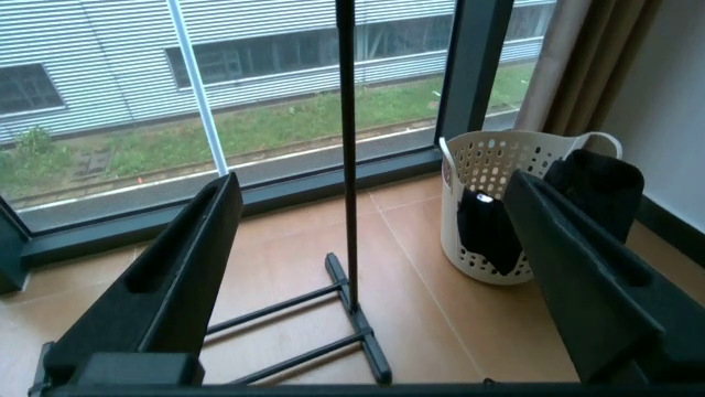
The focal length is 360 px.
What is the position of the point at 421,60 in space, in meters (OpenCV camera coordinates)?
(0.220, -0.433, 1.126)

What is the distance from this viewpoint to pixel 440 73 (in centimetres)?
118.7

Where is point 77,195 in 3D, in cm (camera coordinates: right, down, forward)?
(-79.6, -0.8, 103.8)

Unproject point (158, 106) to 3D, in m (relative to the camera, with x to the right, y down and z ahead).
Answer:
(-0.516, -0.247, 0.959)

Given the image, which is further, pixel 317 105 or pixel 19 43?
pixel 317 105

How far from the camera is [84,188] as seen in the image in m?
1.030

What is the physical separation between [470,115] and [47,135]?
1.184 metres

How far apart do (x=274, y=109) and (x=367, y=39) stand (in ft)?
1.114

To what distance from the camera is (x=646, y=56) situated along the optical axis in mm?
1070

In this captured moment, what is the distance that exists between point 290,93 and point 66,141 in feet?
1.988

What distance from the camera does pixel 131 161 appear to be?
3.366ft

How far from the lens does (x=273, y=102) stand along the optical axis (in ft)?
3.452

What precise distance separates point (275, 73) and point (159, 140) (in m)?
0.383

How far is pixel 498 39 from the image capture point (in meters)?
0.971

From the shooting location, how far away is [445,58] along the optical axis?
1162 mm

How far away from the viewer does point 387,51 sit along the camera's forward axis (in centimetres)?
107.4

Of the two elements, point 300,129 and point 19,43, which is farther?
point 300,129

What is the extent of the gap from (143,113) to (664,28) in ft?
4.763

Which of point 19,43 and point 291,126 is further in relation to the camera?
point 291,126

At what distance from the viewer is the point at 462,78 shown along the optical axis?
1106 millimetres

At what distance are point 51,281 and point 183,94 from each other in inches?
24.68
